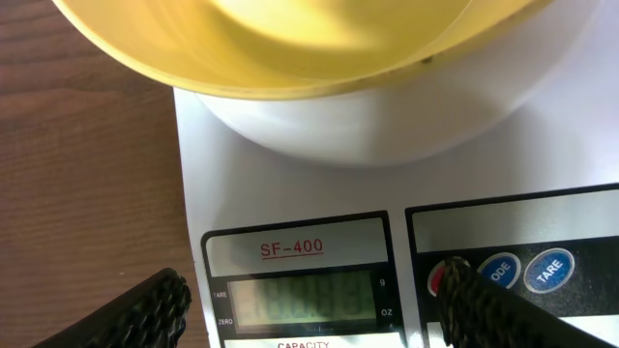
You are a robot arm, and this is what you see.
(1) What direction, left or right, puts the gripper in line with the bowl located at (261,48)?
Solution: I'd say left.
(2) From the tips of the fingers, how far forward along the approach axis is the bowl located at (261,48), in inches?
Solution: Around 1.2 in forward.
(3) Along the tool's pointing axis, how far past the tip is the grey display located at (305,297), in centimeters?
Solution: Approximately 1.0 cm.
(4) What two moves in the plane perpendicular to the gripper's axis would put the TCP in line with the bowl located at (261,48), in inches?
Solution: Move 0.6 in left and 2.5 in up.
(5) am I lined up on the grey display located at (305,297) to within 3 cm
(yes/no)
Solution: Yes.
